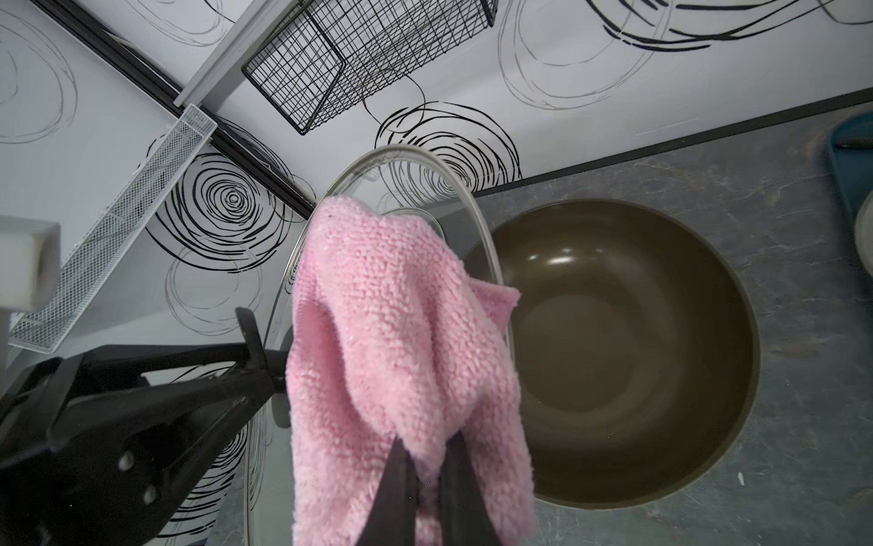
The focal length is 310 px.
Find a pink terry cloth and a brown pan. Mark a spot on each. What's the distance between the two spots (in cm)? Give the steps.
Pink terry cloth: at (401, 362), depth: about 8.0 cm
Brown pan: at (638, 362), depth: about 33.0 cm
Difference across the image: about 24.5 cm
Depth difference = 33.0 - 8.0 = 25.0 cm
Total distance = sqrt(difference across the image^2 + depth difference^2) = sqrt(24.5^2 + 25.0^2) = 35.0 cm
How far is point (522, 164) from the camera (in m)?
0.584
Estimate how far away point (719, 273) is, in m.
0.270
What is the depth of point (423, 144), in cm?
61.3
